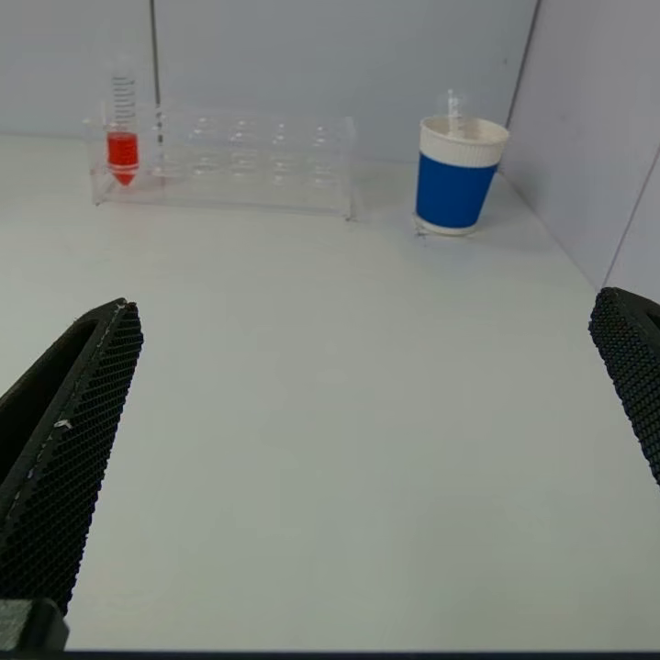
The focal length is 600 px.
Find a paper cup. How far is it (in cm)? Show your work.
Pixel: (460, 156)
Edge pixels: (457, 234), (465, 117)
Size in the image = sqrt((465 - 457)^2 + (234 - 117)^2) = 117 px
True size: about 10.5 cm
Distance = focal length * true size / size in the image = 600 * 10.5 / 117 = 53.8 cm
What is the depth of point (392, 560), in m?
0.266
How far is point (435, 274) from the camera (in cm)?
48.6
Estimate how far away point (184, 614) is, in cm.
23.8
